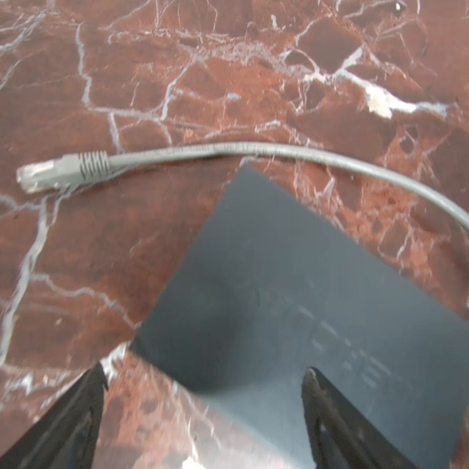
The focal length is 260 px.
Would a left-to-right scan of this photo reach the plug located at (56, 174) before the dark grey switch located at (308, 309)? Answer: yes
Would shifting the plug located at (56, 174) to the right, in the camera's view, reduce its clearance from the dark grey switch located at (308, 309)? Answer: yes
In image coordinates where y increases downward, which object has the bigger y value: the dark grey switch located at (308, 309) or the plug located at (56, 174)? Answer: the dark grey switch
